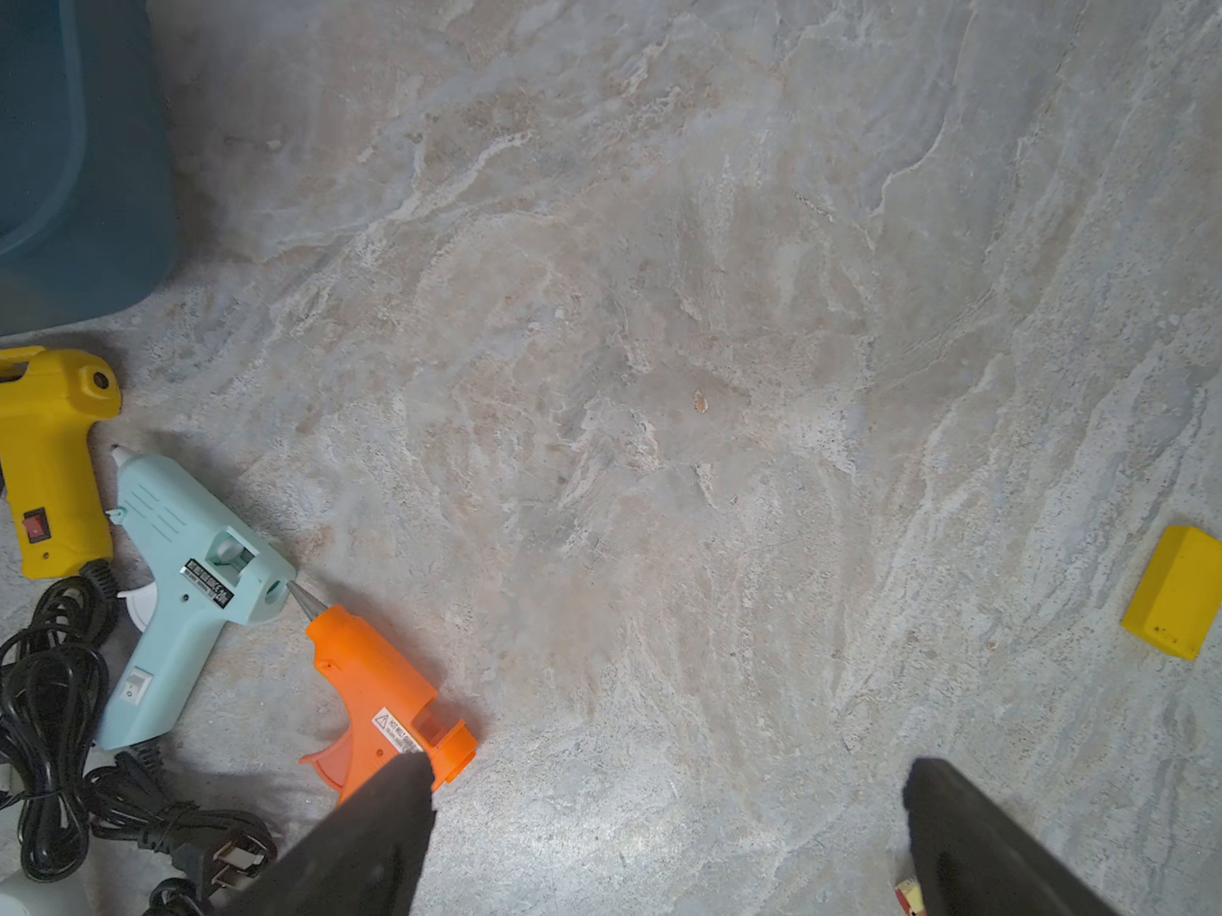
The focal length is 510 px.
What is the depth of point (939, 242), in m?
0.302
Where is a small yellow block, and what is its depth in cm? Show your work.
Pixel: (1183, 589)
Opposite edges: (1155, 647), (1208, 535)
Size in pixels = sqrt((1208 - 1155)^2 + (647 - 535)^2) = 124 px
Physical size: about 6.4 cm
Distance = focal length * physical size / size in pixels = 510 * 6.4 / 124 = 26.3 cm
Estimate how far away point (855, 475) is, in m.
0.291
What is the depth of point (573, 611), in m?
0.285
